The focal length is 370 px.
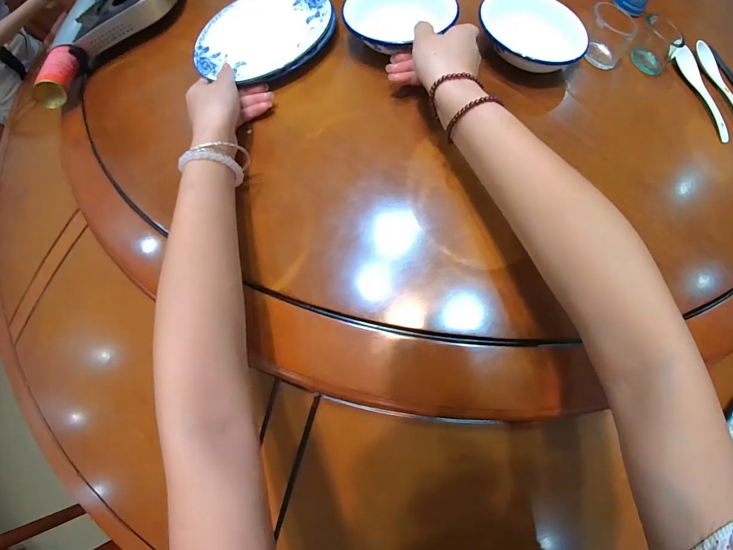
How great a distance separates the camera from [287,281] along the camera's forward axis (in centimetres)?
29.7

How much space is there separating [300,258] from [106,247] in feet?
0.765

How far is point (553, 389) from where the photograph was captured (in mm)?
254

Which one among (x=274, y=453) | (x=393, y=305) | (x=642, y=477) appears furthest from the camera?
(x=274, y=453)

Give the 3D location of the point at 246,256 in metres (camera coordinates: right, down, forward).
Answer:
(-0.104, -0.015, 0.308)

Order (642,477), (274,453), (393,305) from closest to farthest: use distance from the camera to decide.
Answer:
(642,477) < (393,305) < (274,453)

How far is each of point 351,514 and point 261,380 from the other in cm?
16.7

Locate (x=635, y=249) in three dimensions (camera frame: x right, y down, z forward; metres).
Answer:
(0.137, -0.012, 0.151)

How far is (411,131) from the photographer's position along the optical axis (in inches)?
12.09

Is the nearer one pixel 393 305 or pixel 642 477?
pixel 642 477

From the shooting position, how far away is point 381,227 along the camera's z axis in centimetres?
29.4

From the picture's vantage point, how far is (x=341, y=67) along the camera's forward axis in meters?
0.331

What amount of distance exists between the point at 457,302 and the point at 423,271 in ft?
0.118

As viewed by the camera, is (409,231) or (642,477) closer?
(642,477)

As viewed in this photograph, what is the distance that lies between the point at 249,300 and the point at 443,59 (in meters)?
0.247

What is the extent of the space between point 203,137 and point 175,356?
0.573 feet

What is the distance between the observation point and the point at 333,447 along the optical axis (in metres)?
0.336

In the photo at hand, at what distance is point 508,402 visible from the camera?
0.258 metres

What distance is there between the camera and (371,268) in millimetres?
289

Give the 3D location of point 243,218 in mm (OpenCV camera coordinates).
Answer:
(-110, -50, 314)

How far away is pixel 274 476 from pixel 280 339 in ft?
0.558

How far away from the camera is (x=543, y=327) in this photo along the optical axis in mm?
264

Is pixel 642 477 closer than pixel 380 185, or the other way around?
pixel 642 477
